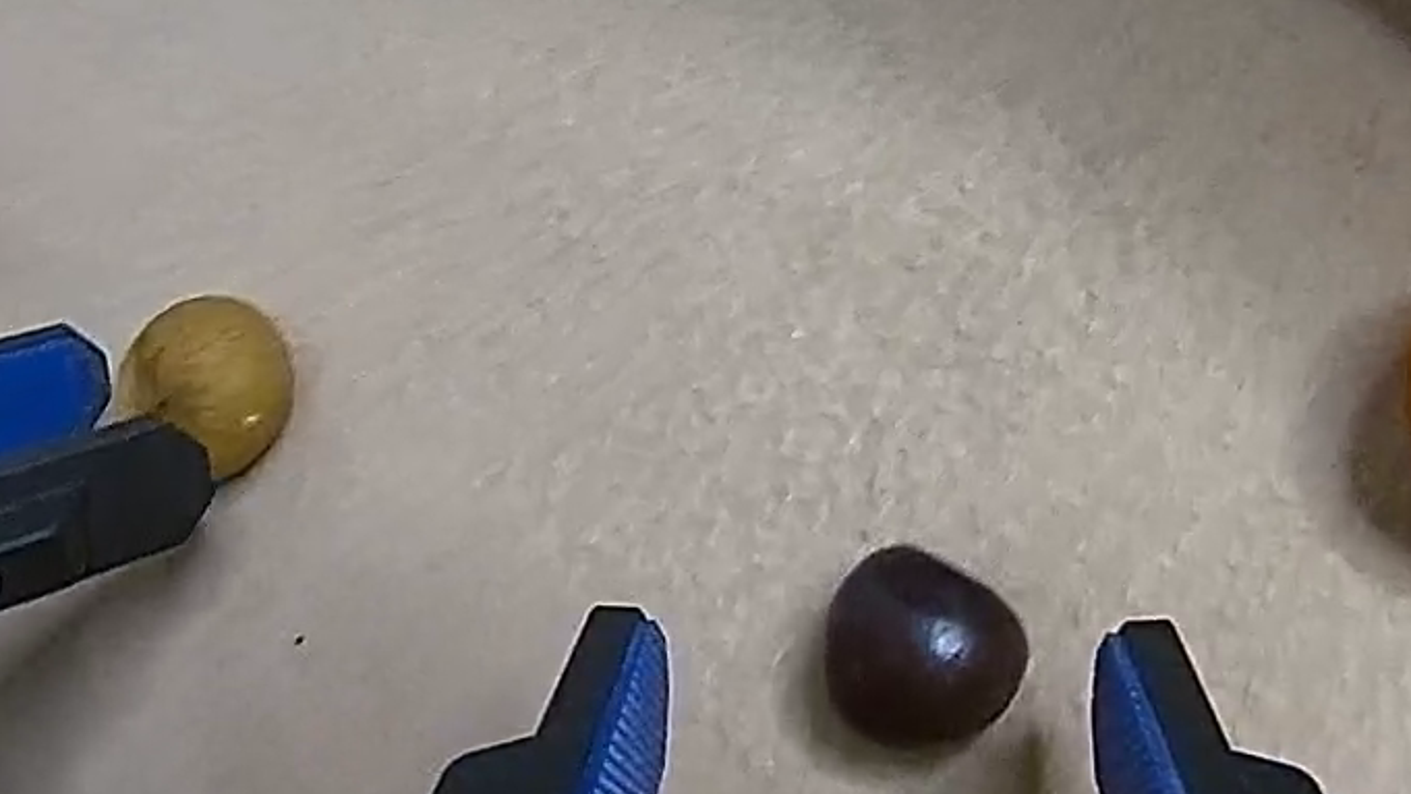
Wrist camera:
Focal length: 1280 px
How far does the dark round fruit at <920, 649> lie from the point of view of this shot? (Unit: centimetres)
Estimated at 13.4 cm.
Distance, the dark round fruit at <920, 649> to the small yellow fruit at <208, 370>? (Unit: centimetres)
~10.7 cm
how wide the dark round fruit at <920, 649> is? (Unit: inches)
Approximately 0.9 in.
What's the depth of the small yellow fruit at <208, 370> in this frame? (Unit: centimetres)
I'd estimate 16.4 cm.
